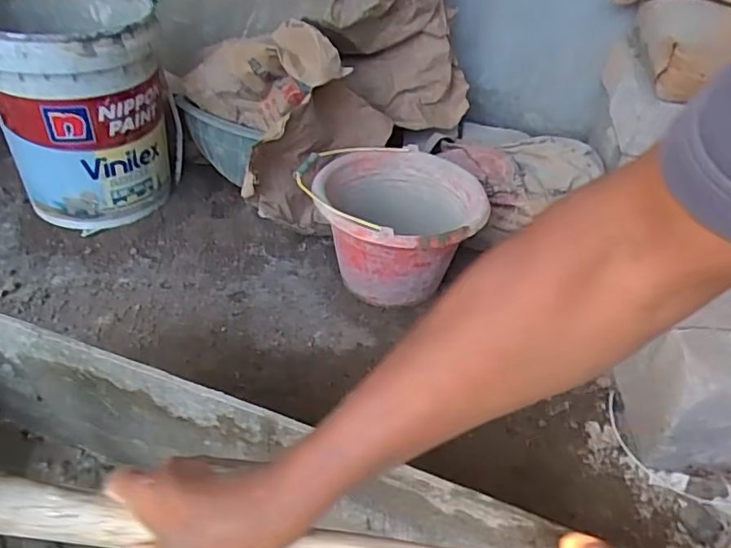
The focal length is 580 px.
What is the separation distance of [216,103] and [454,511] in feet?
2.884

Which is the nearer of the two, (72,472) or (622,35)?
(72,472)

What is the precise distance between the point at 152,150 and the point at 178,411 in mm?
675

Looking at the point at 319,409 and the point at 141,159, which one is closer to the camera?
the point at 319,409

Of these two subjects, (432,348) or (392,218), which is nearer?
(432,348)

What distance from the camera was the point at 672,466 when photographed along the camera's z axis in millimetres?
807

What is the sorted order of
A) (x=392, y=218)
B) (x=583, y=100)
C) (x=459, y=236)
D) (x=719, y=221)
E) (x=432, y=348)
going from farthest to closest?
(x=583, y=100) > (x=392, y=218) > (x=459, y=236) > (x=432, y=348) > (x=719, y=221)

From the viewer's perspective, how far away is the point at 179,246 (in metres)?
1.104

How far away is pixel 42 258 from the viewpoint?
107.1 cm

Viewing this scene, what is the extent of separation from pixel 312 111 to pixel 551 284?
0.783m

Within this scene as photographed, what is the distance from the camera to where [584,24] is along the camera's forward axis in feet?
4.277

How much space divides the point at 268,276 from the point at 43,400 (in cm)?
47.8

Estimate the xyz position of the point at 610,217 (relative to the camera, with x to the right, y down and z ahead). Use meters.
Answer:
(0.123, -0.028, 0.291)

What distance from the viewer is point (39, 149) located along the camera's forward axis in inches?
39.15

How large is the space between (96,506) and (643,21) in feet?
4.220

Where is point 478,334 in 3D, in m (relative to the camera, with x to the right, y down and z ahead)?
(0.061, 0.033, 0.314)

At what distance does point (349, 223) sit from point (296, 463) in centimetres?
57.0

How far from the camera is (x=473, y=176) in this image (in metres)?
1.037

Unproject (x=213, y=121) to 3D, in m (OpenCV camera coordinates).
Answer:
(-0.294, -0.295, 1.121)

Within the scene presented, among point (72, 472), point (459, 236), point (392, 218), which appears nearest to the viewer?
point (72, 472)

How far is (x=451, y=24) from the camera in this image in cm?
123.3

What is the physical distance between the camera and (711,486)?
0.790 m

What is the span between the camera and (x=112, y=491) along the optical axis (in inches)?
15.04
